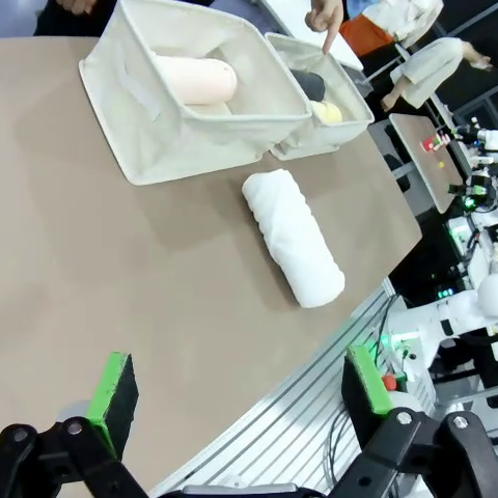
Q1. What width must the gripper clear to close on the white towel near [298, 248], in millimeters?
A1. 80 mm

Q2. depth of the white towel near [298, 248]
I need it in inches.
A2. 20.6 in

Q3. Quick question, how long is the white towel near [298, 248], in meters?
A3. 0.207 m

